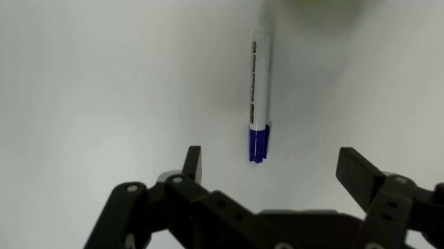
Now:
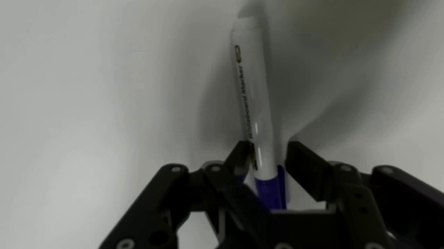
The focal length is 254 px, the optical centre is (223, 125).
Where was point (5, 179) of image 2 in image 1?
[115, 137]
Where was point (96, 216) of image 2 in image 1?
[169, 160]
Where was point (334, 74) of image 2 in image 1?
[320, 55]
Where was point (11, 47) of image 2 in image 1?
[124, 54]
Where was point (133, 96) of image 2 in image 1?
[193, 78]
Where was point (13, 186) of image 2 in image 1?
[119, 141]
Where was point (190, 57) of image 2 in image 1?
[228, 52]
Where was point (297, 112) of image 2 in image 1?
[297, 82]
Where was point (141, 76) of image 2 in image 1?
[198, 65]
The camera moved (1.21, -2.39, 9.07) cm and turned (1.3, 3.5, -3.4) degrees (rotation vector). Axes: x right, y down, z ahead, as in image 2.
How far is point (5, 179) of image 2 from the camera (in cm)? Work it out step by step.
Same point in image 1: (115, 137)
Lens distortion: small
With the camera's turn undone = (115, 137) rotated by (-1.3, -3.5, 3.4) degrees = (95, 136)
Parallax in x = 95 − 5 = 90 px
Pixels from centre = 95 − 223 = -128 px
Depth = (focal length × move right − pixels from centre × move ahead) ÷ parallax = (254 × 1.21 − (-128) × 9.07) ÷ 90 = (307.34 − (-1160.96)) ÷ 90 = 1468.3 ÷ 90 = 16.3 cm
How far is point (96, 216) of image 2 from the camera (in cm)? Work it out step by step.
Same point in image 1: (169, 160)
Lens distortion: small
With the camera's turn undone = (169, 160) rotated by (-1.3, -3.5, 3.4) degrees = (150, 163)
Parallax in x = 150 − 96 = 54 px
Pixels from centre = 150 − 223 = -73 px
Depth = (focal length × move right − pixels from centre × move ahead) ÷ parallax = (254 × 1.21 − (-73) × 9.07) ÷ 54 = (307.34 − (-662.11)) ÷ 54 = 969.45 ÷ 54 = 18.0 cm
